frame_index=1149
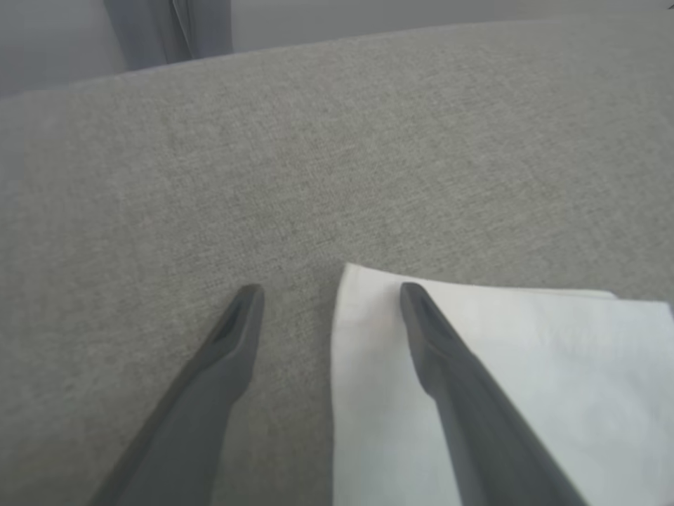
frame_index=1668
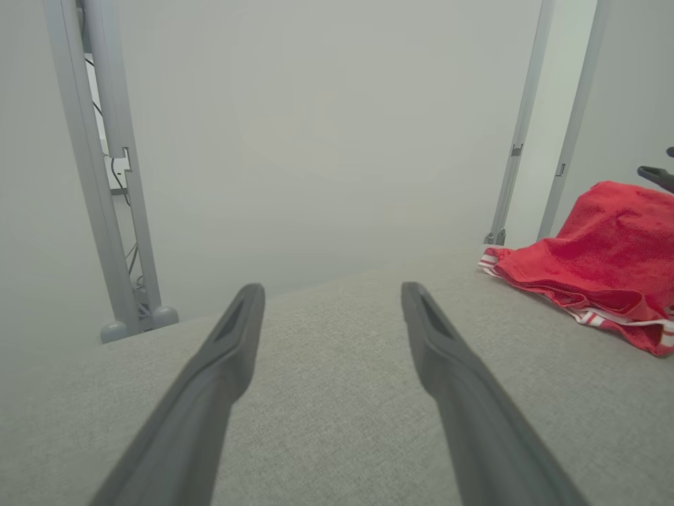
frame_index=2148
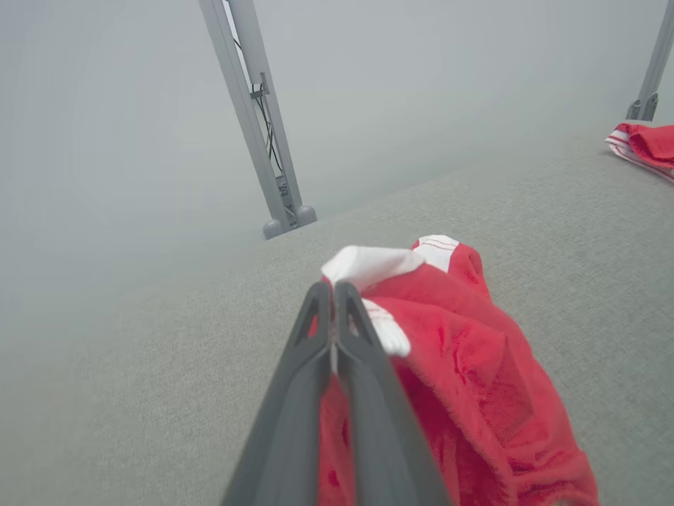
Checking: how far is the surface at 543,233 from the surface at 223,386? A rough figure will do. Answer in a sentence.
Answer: The surface at 543,233 and the surface at 223,386 are 0.32 m apart.
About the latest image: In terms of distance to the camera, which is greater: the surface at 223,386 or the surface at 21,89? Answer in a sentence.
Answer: Between the surface at 223,386 and the surface at 21,89, the one lying at greater depth is the surface at 21,89.
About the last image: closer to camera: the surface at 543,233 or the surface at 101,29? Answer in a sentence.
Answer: For the surface at 543,233 versus the surface at 101,29, closer to the camera is the surface at 543,233.
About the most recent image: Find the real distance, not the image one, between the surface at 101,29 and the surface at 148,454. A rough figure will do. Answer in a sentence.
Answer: Measured in 3D, the distance from the surface at 101,29 to the surface at 148,454 is 0.54 m.
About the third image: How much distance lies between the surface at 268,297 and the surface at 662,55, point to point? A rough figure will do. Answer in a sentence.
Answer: Going straight from the surface at 268,297 to the surface at 662,55 covers 1.15 m.
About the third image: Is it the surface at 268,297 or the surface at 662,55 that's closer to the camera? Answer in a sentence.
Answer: Between the surface at 268,297 and the surface at 662,55, the lens is nearest to the surface at 268,297.
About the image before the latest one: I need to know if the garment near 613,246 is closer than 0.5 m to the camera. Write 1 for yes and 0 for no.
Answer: 1
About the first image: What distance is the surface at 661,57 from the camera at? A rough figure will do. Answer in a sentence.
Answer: Measured from the camera, the surface at 661,57 is 0.21 m away.
